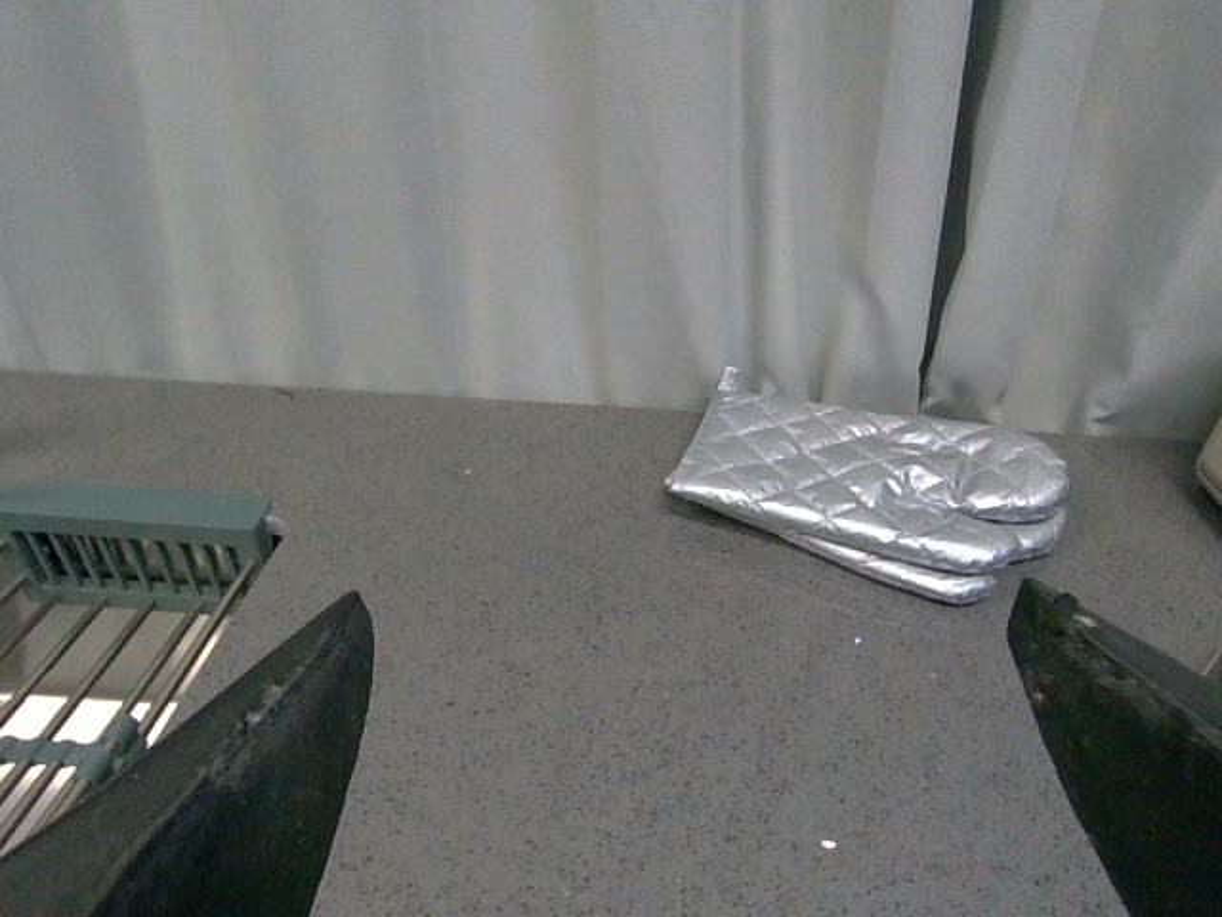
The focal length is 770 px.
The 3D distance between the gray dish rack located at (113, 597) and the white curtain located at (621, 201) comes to 0.45 metres.
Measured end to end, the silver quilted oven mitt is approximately 0.25 metres.
